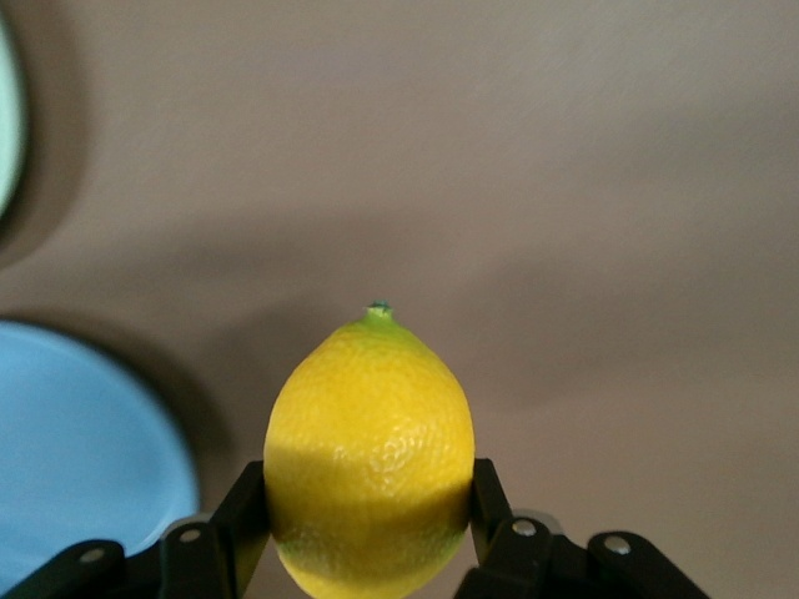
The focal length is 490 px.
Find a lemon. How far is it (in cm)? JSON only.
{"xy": [370, 443], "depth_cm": 12.6}
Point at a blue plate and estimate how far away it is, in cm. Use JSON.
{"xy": [98, 467], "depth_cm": 28.1}
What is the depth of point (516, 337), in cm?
26.7
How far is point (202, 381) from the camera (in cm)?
27.5
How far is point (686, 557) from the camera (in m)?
0.313
